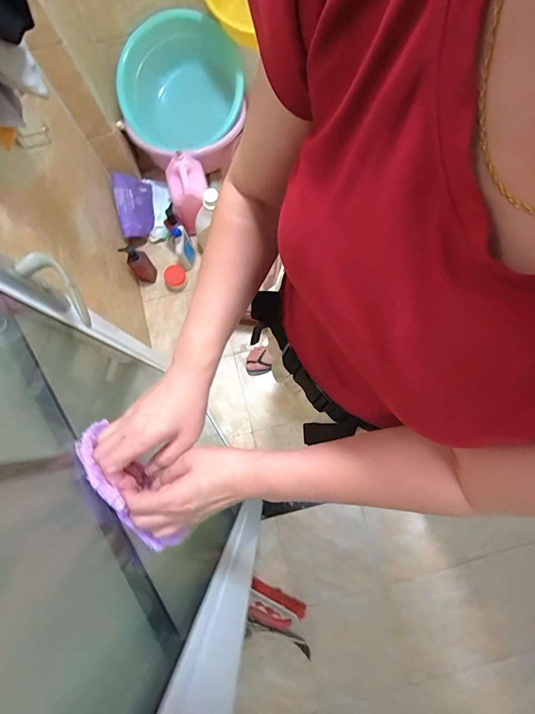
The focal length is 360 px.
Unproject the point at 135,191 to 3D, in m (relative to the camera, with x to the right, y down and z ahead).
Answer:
(-0.488, -0.613, 1.348)

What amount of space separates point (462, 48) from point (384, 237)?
0.08 meters

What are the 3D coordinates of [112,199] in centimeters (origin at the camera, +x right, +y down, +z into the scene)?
(-54.1, -55.1, 127.5)

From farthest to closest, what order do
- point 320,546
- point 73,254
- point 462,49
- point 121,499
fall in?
1. point 320,546
2. point 73,254
3. point 121,499
4. point 462,49

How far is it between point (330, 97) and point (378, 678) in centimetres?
152.1

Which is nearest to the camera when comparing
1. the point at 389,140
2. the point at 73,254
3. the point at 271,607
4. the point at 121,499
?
the point at 389,140

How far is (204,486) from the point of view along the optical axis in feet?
1.12

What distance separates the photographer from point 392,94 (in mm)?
169

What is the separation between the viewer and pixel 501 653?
113.2cm

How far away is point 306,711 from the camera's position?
1.14m

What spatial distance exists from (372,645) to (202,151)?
1717mm

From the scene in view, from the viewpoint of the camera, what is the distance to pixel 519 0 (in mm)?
128

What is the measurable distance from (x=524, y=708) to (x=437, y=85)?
5.413 ft

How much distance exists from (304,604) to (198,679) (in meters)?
1.01

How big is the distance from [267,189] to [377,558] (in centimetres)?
125.5

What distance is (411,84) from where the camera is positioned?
0.16 meters

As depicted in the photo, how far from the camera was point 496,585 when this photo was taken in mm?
1180

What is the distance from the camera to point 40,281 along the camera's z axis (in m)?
0.47

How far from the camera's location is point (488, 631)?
1146 mm

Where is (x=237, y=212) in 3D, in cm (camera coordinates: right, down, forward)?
(-3.0, -14.1, 35.6)

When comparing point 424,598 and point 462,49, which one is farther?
point 424,598

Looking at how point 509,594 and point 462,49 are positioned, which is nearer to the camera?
point 462,49

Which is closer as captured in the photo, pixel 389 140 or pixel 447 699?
pixel 389 140
